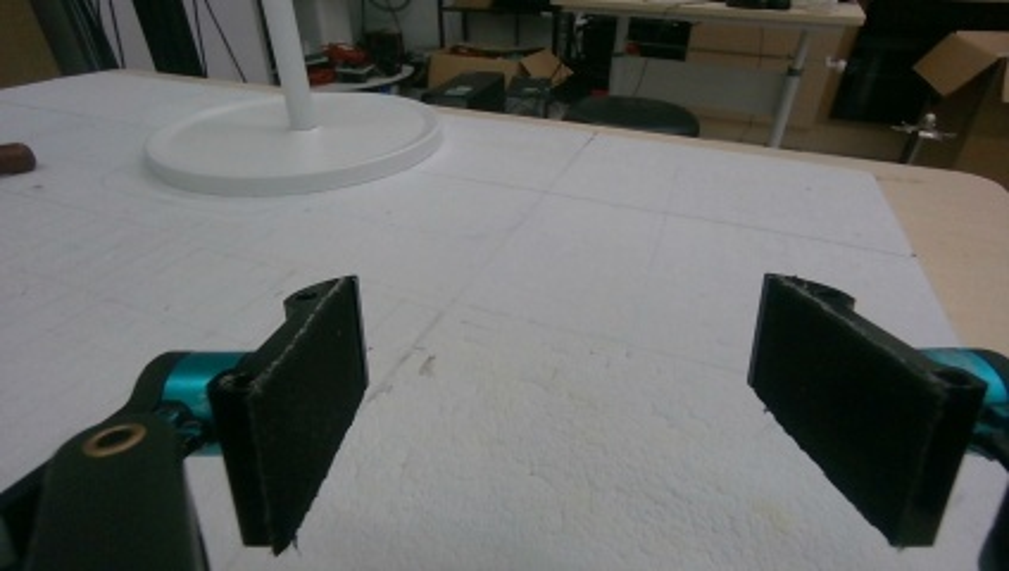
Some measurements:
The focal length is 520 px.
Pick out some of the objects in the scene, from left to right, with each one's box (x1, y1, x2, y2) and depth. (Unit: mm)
- wooden desk: [0, 74, 1009, 571], 212 mm
- white round stand base: [145, 93, 440, 195], 349 mm
- cardboard box: [428, 45, 571, 88], 2641 mm
- wooden desk: [552, 0, 864, 148], 1774 mm
- black round stool: [564, 95, 700, 138], 1259 mm
- cardboard box: [914, 31, 1009, 188], 1587 mm

